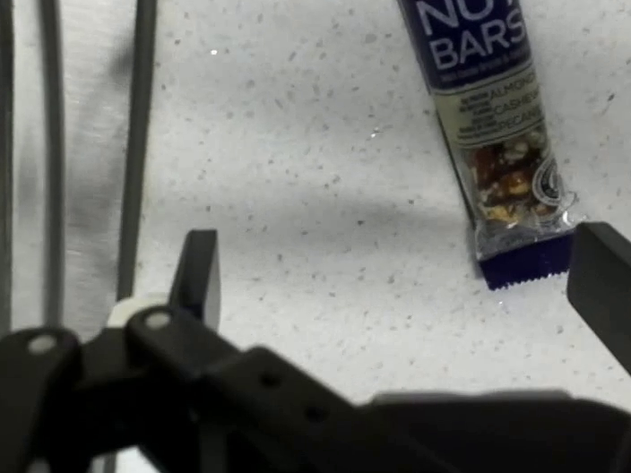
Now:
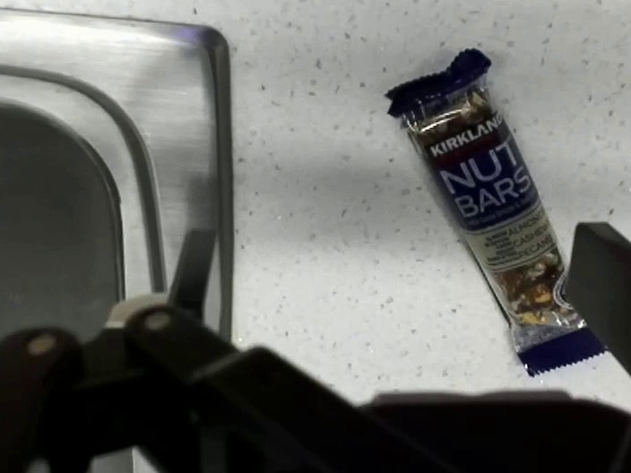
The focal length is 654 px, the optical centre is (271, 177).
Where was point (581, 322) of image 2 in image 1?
[560, 226]
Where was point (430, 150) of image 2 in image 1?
out of view
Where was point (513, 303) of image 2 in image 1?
[482, 192]
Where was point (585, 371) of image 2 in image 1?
[554, 291]
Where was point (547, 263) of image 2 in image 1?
[530, 144]
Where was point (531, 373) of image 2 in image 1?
[491, 287]
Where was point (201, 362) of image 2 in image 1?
on the gripper
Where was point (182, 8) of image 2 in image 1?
out of view
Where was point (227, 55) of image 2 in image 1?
out of view
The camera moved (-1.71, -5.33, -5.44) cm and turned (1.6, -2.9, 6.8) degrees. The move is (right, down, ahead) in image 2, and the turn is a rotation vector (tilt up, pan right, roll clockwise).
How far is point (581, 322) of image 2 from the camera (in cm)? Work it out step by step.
Match in image 1: (560, 226)
Lens distortion: small
Corrected for the turn = (560, 226) rotated by (-1.6, 2.9, -6.8) degrees = (606, 208)
Disparity in y = 208 - 322 = -114 px
Pixels from centre = 208 - 177 = 31 px
Depth = (focal length * move down - pixels from centre * move ahead) / disparity = (654 * (-5.33) - 31 * (-5.44)) / (-114) = (-3485.82 - (-168.64)) / (-114) = -3317.18 / (-114) = 29.1 cm
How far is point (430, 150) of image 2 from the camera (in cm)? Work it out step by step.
Match in image 1: out of view, so can't triangulate
Depth by eye: about 25.8 cm
